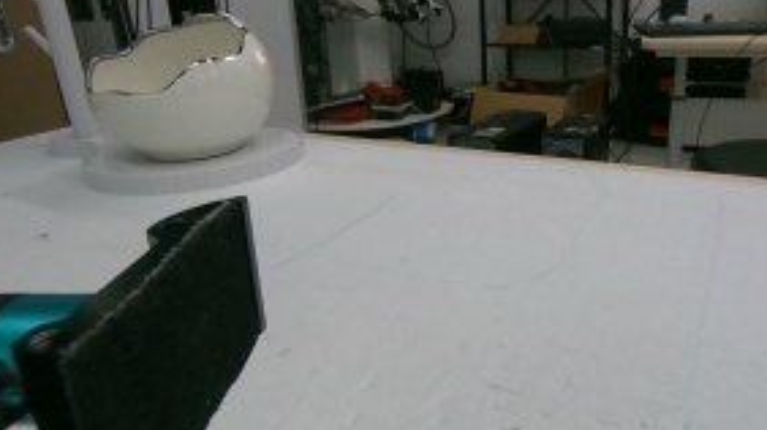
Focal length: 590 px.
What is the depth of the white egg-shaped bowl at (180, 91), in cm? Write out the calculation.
Physical span ≈ 12.5 cm
Edges: (99, 121), (267, 65)
Span in the image = √((267 − 99)² + (121 − 65)²) = 177 px
Depth = focal length × physical span / span in the image = 590 × 12.5 / 177 = 41.7 cm
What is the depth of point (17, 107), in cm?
172.7
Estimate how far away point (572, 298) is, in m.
0.260
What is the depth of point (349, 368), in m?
0.218
